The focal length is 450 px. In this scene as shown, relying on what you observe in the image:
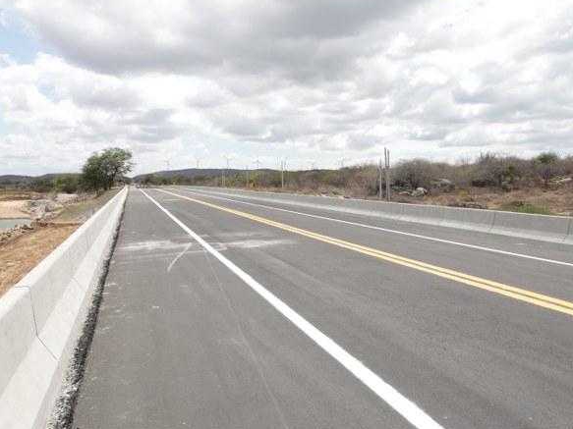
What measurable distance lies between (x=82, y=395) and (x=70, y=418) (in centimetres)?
41

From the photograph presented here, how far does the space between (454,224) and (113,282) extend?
1248cm

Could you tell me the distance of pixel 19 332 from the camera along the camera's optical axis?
343 centimetres

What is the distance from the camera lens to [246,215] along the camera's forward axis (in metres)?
22.4

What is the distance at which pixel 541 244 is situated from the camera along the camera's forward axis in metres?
12.3

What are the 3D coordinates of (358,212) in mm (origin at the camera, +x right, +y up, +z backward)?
(3737, 101, -23741)

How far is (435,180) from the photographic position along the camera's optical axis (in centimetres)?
4298

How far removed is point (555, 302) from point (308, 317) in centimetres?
353

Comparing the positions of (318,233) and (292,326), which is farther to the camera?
(318,233)

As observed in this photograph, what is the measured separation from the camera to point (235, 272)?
8.90 m

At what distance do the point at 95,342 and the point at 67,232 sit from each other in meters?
15.9

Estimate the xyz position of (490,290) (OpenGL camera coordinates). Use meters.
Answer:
(3.18, -1.18, -7.16)

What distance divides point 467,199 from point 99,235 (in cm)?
2968

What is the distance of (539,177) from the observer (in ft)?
127

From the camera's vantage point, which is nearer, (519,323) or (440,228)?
(519,323)

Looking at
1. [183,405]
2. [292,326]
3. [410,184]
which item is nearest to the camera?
[183,405]

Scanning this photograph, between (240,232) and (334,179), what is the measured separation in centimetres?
4815

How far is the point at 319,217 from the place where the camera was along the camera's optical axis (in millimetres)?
21548

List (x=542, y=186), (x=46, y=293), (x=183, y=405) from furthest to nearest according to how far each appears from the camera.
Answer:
(x=542, y=186) > (x=46, y=293) > (x=183, y=405)

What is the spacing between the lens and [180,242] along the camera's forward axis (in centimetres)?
1332

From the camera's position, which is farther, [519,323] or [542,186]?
[542,186]

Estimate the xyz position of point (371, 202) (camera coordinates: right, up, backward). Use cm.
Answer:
(422, 59, -2278)

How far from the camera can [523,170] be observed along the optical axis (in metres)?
39.7
